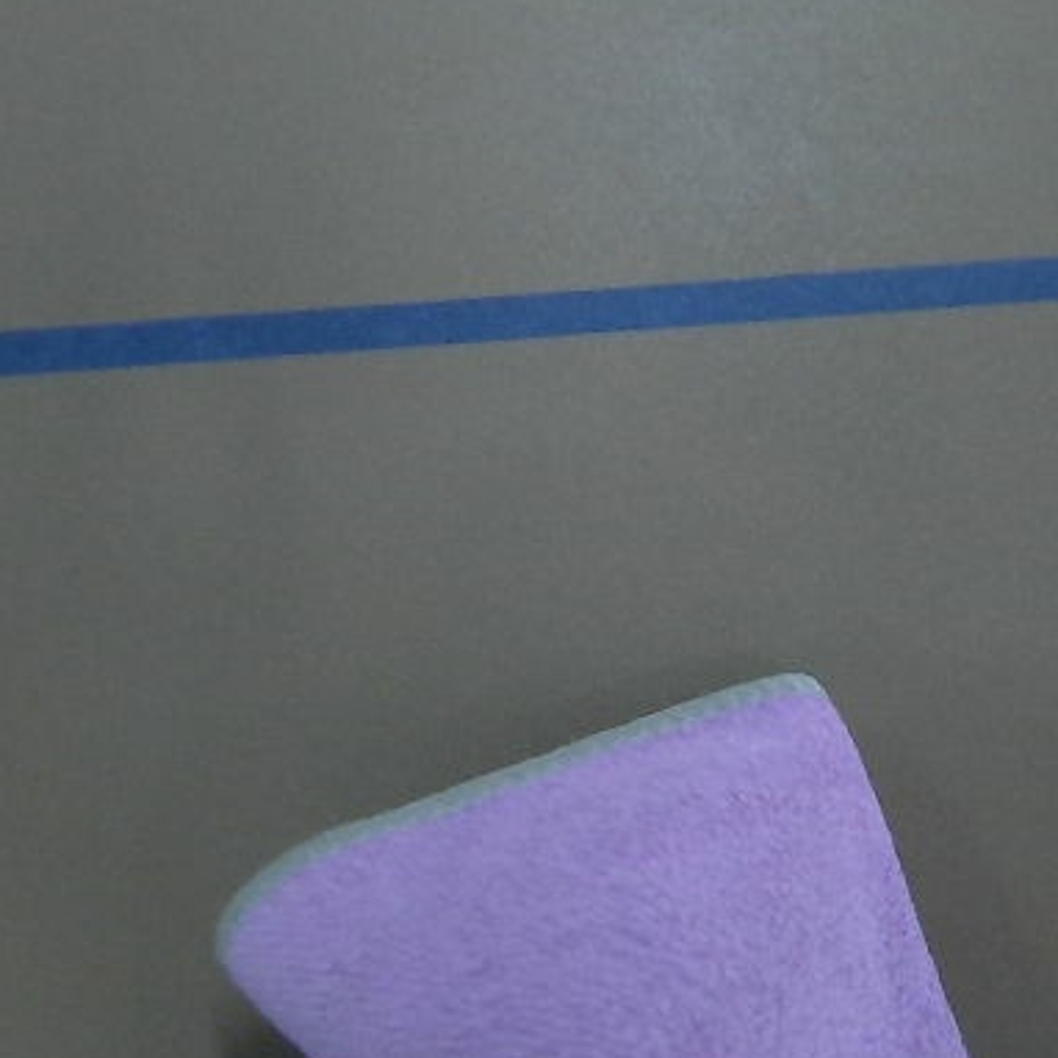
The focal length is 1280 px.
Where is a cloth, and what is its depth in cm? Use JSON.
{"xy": [627, 984], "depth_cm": 19.2}
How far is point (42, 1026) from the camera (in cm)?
24.2
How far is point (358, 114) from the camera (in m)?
0.285
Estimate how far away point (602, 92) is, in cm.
28.8
